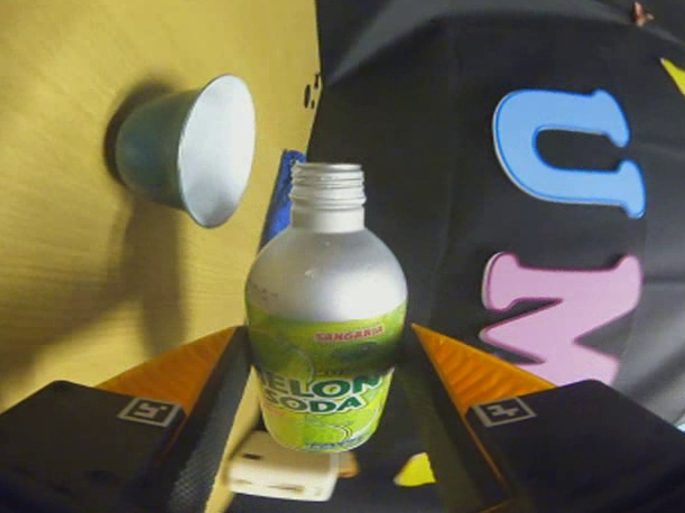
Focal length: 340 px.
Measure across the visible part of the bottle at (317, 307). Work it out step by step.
Real size ~ 5.9 cm
Edge pixels: (247, 307), (405, 307)
Size in the image = 405 - 247 = 158 px
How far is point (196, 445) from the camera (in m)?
0.06
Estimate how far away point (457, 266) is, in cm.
53.7
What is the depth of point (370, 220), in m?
0.60
